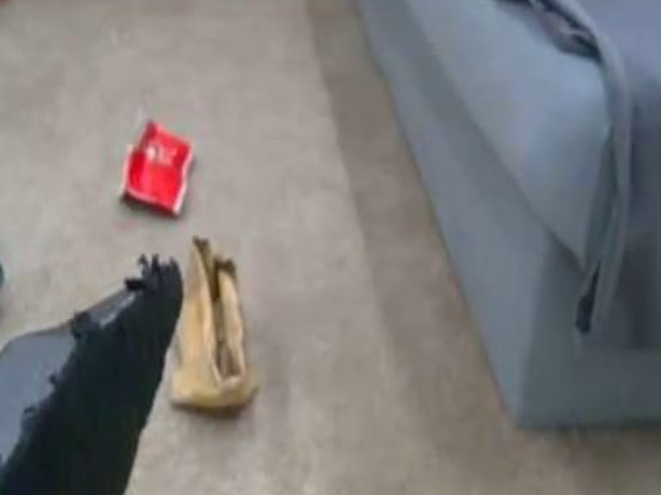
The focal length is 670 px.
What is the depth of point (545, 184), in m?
0.562
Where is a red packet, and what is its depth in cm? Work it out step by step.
Location: (157, 165)
Opposite edges: (127, 155), (187, 175)
Size in pixels = sqrt((187 - 127)**2 + (175 - 155)**2) = 63 px
True size ~ 8.7 cm
Depth = focal length * true size / size in pixels = 670 * 8.7 / 63 = 92.5 cm
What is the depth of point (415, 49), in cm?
101.7
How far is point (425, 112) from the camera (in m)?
0.986
